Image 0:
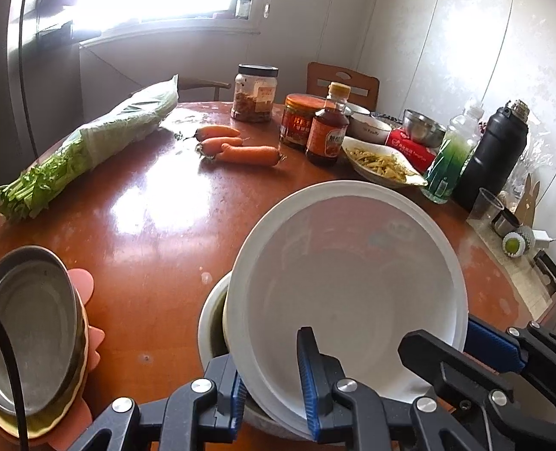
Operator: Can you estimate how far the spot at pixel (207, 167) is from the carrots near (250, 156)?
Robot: About 0.069 m apart.
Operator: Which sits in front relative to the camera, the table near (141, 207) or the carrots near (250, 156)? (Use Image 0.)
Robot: The table is closer.
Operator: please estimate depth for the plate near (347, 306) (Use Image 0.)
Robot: Its depth is about 0.132 m.
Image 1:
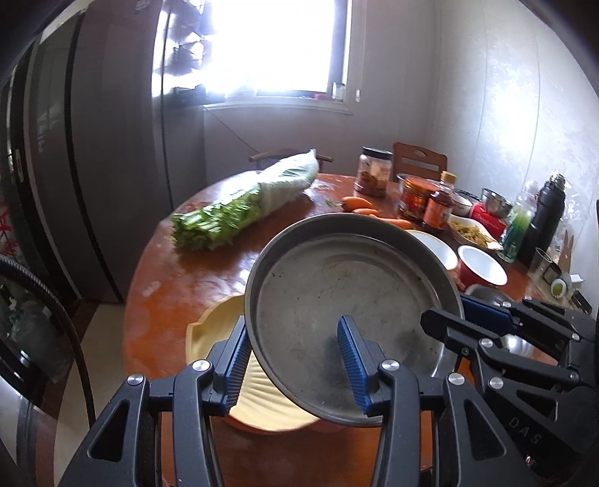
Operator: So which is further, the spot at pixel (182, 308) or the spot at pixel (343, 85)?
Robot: The spot at pixel (343, 85) is further.
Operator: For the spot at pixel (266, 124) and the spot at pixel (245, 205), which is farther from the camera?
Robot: The spot at pixel (266, 124) is deeper.
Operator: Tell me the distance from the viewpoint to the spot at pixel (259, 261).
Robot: 0.134 m from the camera.
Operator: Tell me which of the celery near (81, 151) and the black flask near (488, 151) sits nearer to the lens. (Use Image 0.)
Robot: The celery is nearer the lens.
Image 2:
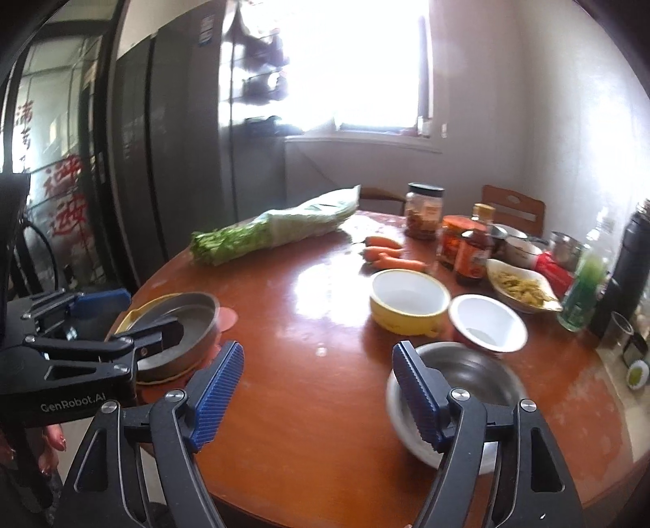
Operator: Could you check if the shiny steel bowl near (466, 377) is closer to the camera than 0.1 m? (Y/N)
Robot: N
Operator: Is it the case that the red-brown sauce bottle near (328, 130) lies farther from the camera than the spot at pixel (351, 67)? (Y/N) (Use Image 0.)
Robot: N
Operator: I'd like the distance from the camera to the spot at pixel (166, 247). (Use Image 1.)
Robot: Estimated at 0.355 m.
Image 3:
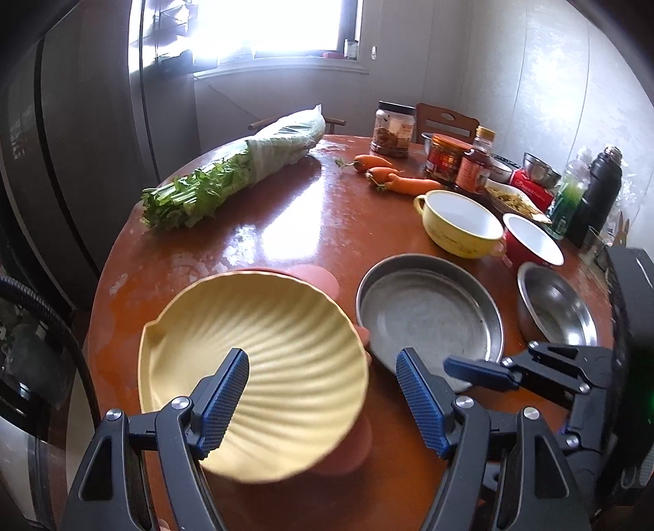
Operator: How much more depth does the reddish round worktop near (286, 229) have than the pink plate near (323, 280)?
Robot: About 0.094 m.
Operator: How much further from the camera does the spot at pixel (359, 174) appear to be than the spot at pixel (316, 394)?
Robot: It's 0.287 m farther away.
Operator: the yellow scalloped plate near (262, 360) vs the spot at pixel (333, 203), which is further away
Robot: That's the spot at pixel (333, 203).
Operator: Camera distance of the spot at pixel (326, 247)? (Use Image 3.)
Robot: Its depth is about 0.276 m.
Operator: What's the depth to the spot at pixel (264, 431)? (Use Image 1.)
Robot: Somewhere near 0.122 m.
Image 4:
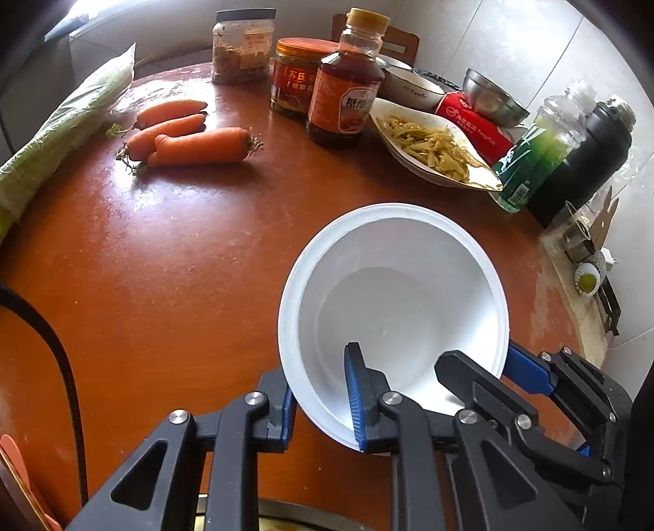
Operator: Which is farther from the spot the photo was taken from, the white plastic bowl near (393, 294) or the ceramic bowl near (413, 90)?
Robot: Looks like the ceramic bowl.
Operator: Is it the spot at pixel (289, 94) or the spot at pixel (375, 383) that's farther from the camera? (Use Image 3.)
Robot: The spot at pixel (289, 94), by depth.
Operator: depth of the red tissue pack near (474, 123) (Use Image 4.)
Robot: About 0.261 m from the camera.
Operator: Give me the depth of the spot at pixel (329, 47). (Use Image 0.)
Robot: 1.263 m, roughly.
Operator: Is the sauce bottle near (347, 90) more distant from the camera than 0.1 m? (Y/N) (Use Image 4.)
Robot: Y
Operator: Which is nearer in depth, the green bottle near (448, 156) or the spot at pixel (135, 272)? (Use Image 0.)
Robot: The spot at pixel (135, 272) is closer.
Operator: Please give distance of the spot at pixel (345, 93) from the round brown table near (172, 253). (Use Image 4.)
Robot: About 0.195 m.
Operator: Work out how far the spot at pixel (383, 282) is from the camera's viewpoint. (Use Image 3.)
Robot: 0.225 m, roughly.
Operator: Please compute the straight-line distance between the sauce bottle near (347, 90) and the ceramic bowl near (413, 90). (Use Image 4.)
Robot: I get 0.212 m.
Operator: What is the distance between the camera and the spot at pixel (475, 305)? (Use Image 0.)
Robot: The spot at pixel (475, 305) sits about 0.278 m away.
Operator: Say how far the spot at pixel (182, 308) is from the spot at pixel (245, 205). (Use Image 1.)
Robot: ~0.201 m
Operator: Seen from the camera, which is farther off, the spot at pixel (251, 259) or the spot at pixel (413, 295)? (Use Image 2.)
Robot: My answer is the spot at pixel (251, 259).
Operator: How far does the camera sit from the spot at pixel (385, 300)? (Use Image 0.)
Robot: That's 0.131 m.
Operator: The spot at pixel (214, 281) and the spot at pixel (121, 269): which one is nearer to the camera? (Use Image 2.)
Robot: Should be the spot at pixel (214, 281).
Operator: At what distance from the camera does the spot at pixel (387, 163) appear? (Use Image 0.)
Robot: Looks like 0.480 m.
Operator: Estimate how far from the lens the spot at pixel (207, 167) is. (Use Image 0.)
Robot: I'd estimate 0.402 m.
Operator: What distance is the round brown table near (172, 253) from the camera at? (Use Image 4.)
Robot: Roughly 0.151 m from the viewpoint.
